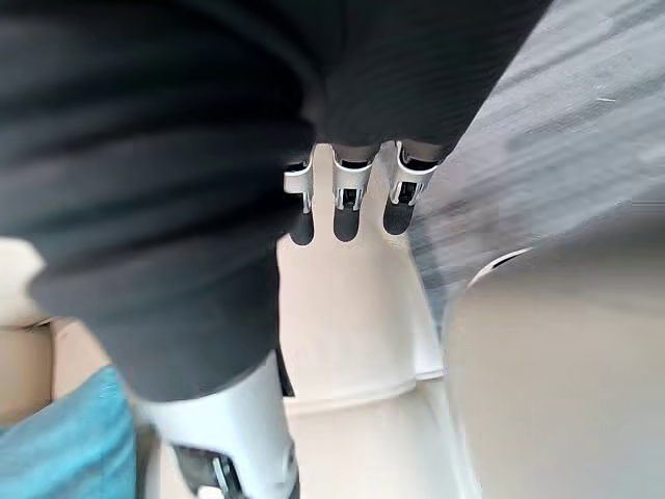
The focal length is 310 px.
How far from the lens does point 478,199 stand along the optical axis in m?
0.565

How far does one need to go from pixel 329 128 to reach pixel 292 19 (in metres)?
0.030

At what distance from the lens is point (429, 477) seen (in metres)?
0.339

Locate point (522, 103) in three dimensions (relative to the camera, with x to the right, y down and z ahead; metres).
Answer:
(0.344, -0.277, 0.552)

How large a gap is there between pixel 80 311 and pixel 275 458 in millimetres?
55

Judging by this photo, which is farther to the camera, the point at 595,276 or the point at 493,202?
the point at 493,202

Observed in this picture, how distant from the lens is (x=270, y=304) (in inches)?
2.65

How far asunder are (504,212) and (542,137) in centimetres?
13.7

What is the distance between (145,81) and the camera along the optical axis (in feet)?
0.129

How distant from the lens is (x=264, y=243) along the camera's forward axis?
0.060 meters

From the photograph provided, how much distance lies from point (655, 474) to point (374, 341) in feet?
0.779

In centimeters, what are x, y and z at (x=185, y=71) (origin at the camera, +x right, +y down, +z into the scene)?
(-1.8, -2.4, 4.0)

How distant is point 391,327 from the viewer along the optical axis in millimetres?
378

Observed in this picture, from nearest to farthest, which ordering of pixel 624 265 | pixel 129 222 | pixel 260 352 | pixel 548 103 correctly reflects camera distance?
pixel 129 222, pixel 260 352, pixel 624 265, pixel 548 103

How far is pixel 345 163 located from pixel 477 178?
0.520 meters

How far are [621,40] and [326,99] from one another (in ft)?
2.328

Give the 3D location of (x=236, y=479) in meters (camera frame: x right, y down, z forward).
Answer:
(-0.020, 0.050, 0.072)

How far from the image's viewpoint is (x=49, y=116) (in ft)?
0.127

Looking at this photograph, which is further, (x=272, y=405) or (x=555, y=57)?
(x=555, y=57)

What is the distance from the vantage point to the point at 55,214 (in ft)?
0.148

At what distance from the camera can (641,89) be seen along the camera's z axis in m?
0.472

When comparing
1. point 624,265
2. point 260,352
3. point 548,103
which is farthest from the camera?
point 548,103

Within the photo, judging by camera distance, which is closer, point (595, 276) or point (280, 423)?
point (280, 423)
